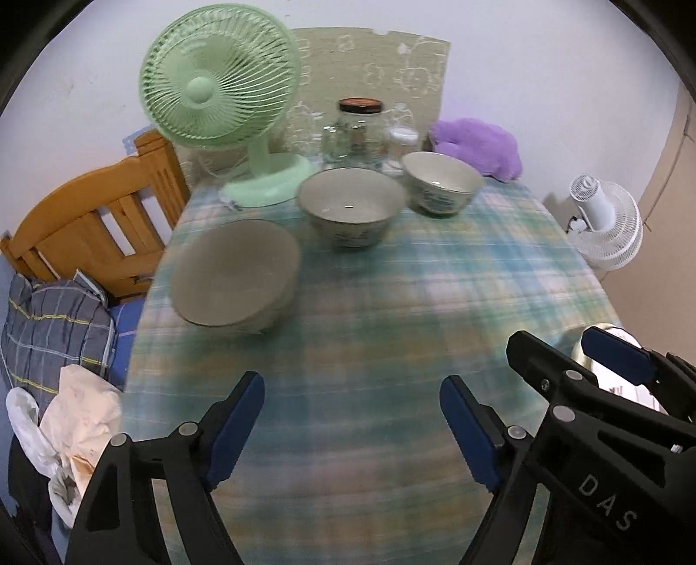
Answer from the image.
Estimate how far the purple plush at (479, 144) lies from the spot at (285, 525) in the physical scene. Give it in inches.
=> about 25.1 inches
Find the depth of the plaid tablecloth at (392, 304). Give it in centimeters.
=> about 27.9 centimeters
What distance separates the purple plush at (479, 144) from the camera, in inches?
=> about 16.4 inches
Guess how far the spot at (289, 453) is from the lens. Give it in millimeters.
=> about 192 millimeters
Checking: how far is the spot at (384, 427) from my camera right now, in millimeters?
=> about 207 millimeters
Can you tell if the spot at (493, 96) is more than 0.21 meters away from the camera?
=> yes
